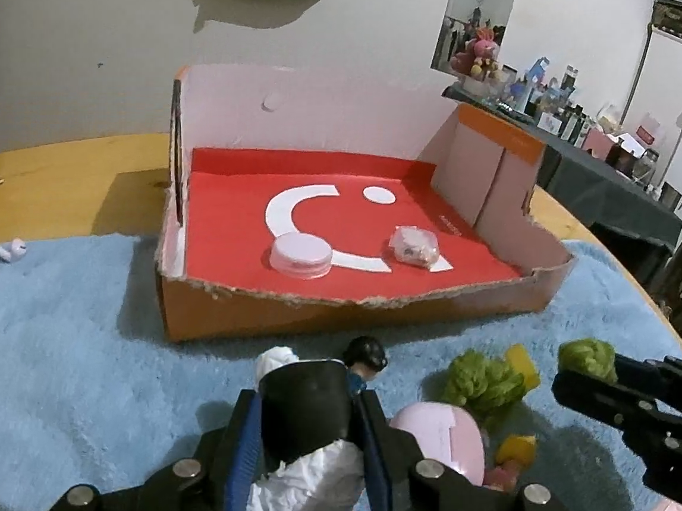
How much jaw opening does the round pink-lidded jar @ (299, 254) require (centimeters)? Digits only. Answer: 3.9
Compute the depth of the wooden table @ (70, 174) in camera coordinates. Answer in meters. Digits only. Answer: 0.322
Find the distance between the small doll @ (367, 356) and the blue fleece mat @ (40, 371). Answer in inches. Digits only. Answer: 6.8
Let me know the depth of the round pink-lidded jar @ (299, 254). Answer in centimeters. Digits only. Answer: 22.3
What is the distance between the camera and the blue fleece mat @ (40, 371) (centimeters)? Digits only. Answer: 15.3
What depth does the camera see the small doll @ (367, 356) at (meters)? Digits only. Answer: 0.176
